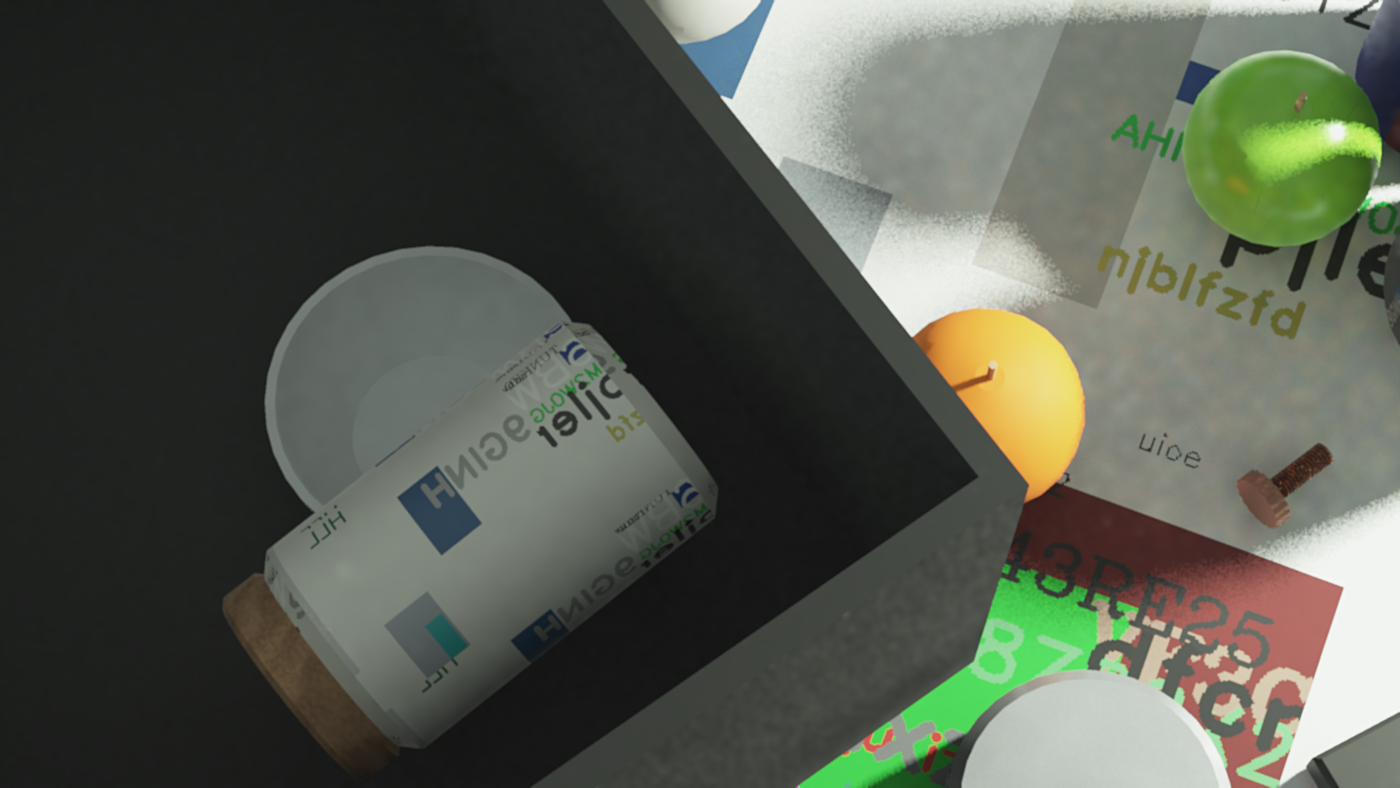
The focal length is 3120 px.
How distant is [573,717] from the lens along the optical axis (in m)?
0.960

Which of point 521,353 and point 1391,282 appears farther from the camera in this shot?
point 1391,282

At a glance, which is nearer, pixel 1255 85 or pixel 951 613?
pixel 951 613

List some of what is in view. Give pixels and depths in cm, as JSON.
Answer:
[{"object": "jar", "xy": [471, 550], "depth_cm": 86.7}]

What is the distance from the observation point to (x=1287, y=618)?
97.5 centimetres

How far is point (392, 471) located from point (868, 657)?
145mm

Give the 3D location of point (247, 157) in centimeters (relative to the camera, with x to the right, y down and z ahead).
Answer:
(-14.9, -7.8, 102.6)

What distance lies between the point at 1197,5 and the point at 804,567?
0.788 ft

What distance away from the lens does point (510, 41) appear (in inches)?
38.69

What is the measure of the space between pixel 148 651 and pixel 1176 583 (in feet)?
1.054

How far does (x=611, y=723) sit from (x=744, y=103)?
0.711ft

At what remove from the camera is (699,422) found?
994mm

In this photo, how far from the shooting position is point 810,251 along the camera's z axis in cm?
83.4

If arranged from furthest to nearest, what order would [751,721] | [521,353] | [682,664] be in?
[682,664] → [521,353] → [751,721]

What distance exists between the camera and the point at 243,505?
98.4 cm

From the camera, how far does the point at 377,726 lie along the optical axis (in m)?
0.878

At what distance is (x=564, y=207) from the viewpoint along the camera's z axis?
102.0 cm

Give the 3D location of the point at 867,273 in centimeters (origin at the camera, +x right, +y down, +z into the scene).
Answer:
(5.5, -3.9, 101.6)
